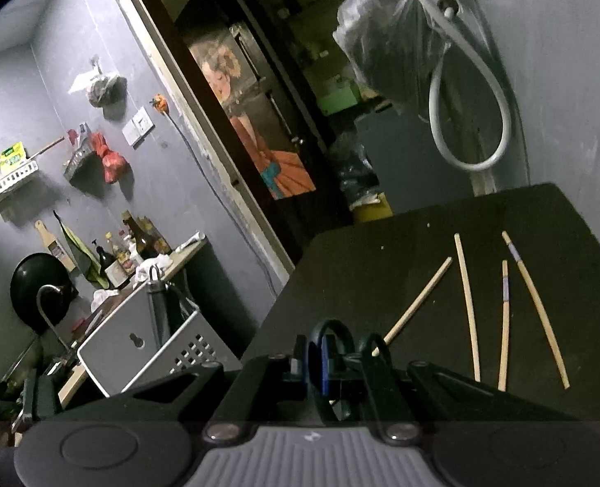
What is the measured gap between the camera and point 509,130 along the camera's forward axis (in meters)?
0.491

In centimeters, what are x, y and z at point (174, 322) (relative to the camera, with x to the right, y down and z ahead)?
(-11.5, 7.0, 25.5)

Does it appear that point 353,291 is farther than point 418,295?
Yes

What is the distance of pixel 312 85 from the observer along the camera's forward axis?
1870 mm

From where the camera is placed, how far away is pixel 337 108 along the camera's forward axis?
182.1 cm

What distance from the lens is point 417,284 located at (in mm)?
354

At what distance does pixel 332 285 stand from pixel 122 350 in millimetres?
302

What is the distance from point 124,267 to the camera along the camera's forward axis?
124.0 centimetres

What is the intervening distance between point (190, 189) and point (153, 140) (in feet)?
0.780

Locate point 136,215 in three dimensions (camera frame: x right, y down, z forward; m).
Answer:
(-0.741, -0.139, 1.243)

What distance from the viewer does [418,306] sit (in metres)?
0.318

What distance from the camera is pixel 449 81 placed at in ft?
1.785

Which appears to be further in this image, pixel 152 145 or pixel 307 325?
pixel 152 145

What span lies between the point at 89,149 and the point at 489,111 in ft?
4.689

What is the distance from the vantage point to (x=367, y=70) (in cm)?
50.1

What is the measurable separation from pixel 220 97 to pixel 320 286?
172.7 centimetres

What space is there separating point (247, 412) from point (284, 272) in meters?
1.056

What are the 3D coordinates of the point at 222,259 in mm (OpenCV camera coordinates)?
(-304, 61, 1173)

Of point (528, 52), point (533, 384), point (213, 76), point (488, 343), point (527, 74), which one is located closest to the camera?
point (533, 384)

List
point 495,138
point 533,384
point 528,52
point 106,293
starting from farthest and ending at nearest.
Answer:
point 106,293 → point 495,138 → point 528,52 → point 533,384

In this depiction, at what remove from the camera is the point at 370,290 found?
393 mm

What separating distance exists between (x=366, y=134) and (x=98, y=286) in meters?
1.333

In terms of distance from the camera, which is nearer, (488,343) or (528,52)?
(488,343)
